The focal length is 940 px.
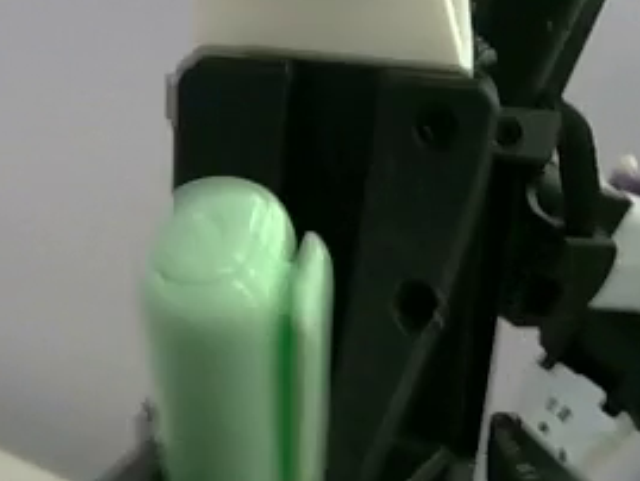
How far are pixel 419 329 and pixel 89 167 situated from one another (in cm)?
68.3

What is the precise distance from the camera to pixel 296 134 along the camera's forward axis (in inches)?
7.22

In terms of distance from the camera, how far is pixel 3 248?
2.721 ft

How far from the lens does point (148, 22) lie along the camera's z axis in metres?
0.778

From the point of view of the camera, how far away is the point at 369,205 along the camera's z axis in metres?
0.170

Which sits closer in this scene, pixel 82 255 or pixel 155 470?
pixel 155 470

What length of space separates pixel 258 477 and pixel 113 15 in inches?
28.36

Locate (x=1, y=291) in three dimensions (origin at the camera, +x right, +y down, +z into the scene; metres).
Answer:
(-0.283, 0.046, 0.838)

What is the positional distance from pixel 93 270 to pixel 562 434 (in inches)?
18.23

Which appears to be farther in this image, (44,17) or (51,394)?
(51,394)

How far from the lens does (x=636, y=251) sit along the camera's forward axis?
16.10 inches

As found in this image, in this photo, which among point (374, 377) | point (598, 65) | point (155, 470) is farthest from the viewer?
point (598, 65)

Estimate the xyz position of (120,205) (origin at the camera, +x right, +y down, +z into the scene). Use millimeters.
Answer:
(-171, -29, 814)

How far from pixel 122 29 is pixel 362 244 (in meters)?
0.657

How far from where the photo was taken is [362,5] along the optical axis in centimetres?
19.1

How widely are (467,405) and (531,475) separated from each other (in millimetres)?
83

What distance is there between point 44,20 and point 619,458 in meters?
0.619

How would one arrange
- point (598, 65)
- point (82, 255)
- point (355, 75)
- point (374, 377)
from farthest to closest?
point (82, 255) → point (598, 65) → point (355, 75) → point (374, 377)

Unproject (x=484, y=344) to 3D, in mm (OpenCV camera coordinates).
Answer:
(35, 22, 200)

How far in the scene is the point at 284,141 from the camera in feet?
0.577

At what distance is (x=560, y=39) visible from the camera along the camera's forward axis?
248 millimetres

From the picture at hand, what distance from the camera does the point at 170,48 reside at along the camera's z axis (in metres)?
0.782

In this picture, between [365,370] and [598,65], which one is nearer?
[365,370]
